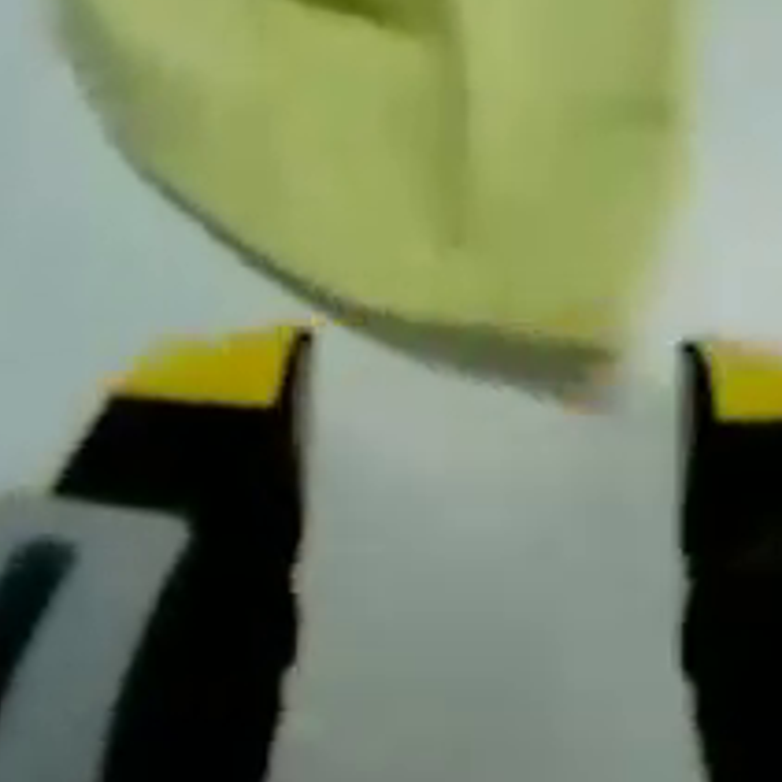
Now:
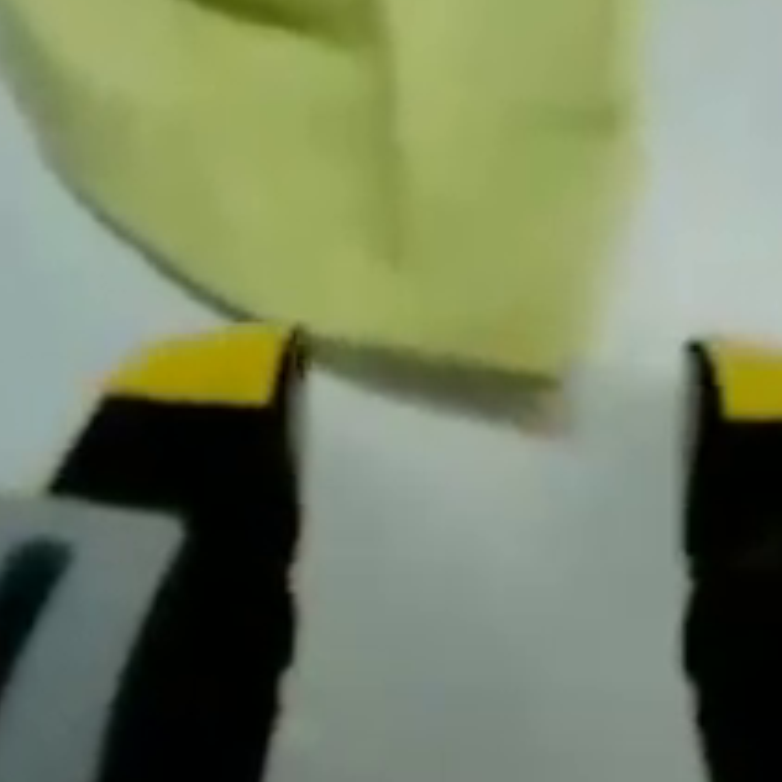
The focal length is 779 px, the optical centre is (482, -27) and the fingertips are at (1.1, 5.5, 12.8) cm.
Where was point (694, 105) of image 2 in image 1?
[742, 108]
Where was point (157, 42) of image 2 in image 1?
[226, 23]
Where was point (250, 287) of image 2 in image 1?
[311, 260]
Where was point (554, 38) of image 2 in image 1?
[612, 37]
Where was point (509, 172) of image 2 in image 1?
[569, 162]
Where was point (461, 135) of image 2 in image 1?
[523, 125]
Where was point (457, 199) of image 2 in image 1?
[518, 185]
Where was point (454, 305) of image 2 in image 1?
[510, 287]
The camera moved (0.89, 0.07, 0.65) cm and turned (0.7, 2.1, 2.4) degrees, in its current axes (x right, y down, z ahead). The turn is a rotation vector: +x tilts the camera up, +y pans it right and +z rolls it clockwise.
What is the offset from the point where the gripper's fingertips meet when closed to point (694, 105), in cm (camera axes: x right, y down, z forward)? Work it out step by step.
Same point in image 1: (742, 108)
Lens distortion: too large to triangulate
Depth by eye ≈ 16.6 cm
Right of the camera ≈ 4.7 cm
Down from the camera ≈ 2.9 cm
Offset = (right, down, depth) − fingertips = (4.7, 2.9, 16.6) − (1.1, 5.5, 12.8) = (3.6, -2.6, 3.8) cm
Between the fingers? no
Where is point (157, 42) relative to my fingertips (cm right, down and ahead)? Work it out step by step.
Same point in image 1: (226, 23)
Lens distortion: too large to triangulate
Depth by eye ≈ 19.4 cm
Right of the camera ≈ -8.6 cm
Down from the camera ≈ 1.8 cm
Offset = (right, down, depth) − fingertips = (-8.6, 1.8, 19.4) − (1.1, 5.5, 12.8) = (-9.7, -3.7, 6.6) cm
Between the fingers? no
